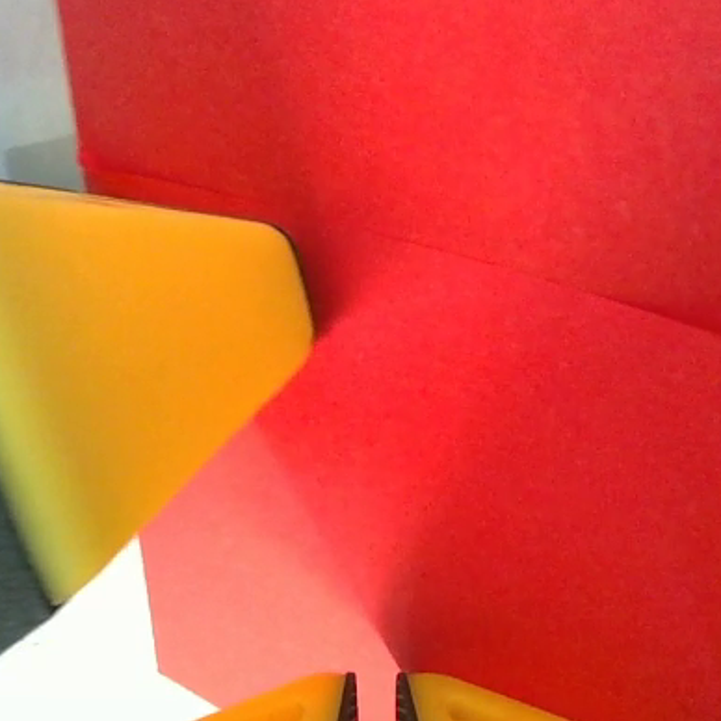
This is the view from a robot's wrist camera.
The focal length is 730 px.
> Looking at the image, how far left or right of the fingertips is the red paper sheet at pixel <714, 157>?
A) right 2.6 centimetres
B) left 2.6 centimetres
A) right 2.6 centimetres
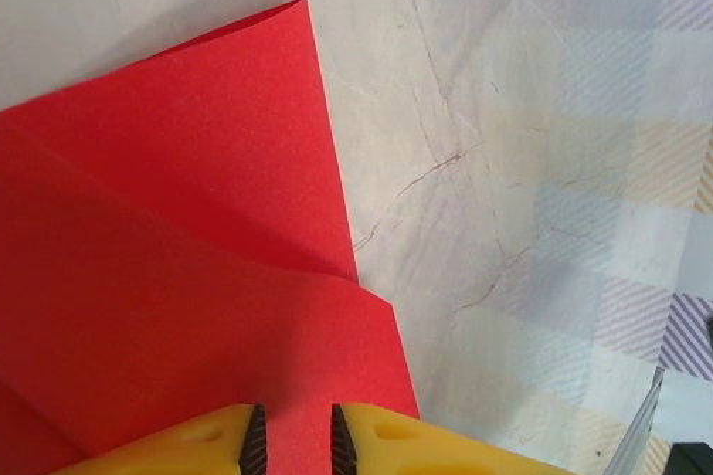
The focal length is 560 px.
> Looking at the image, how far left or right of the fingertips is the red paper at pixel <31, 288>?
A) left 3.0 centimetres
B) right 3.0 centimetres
A) left 3.0 centimetres
